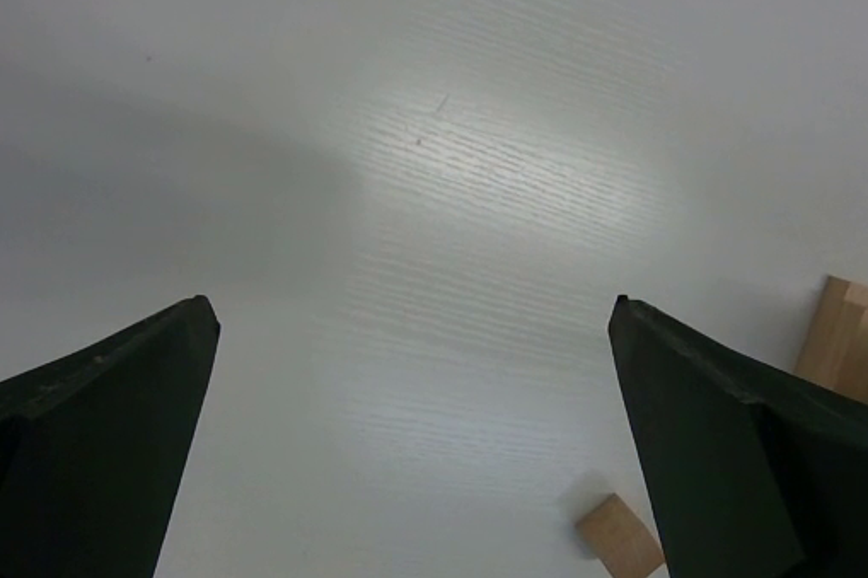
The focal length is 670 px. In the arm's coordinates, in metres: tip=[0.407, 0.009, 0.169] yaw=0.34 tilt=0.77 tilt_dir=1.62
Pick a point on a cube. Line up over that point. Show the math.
Cube: pixel (621, 541)
Going straight down, the gripper lands at: (327, 221)
Error right in the picture ~ 0.145 m
Error up in the picture ~ -0.173 m
Picture right, in the arm's axes = (cos(yaw), sin(yaw)) = (cos(0.34), sin(0.34)) = (0.943, 0.333)
Picture up, in the arm's axes = (-sin(yaw), cos(yaw)) = (-0.333, 0.943)
Move = error right * picture right + error up * picture up = 0.145 * (0.943, 0.333) + (-0.173) * (-0.333, 0.943) = (0.194, -0.115) m
Goal = tip + move = (0.407, 0.009) + (0.194, -0.115) = (0.601, -0.106) m
Length of the move = sqrt(0.194**2 + (-0.115)**2) = 0.226 m
Lined up before moving (within 0.02 m)? 0.226 >= 0.02, so no
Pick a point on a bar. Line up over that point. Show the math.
Bar: pixel (863, 343)
Going straight down, the gripper lands at: (327, 221)
Error right in the picture ~ 0.292 m
Error up in the picture ~ -0.078 m
Picture right, in the arm's axes = (cos(yaw), sin(yaw)) = (cos(0.34), sin(0.34)) = (0.943, 0.333)
Picture up, in the arm's axes = (-sin(yaw), cos(yaw)) = (-0.333, 0.943)
Move = error right * picture right + error up * picture up = 0.292 * (0.943, 0.333) + (-0.078) * (-0.333, 0.943) = (0.301, 0.024) m
Goal = tip + move = (0.407, 0.009) + (0.301, 0.024) = (0.708, 0.033) m
Length of the move = sqrt(0.301**2 + 0.024**2) = 0.302 m
Lined up before moving (within 0.02 m)? 0.302 >= 0.02, so no
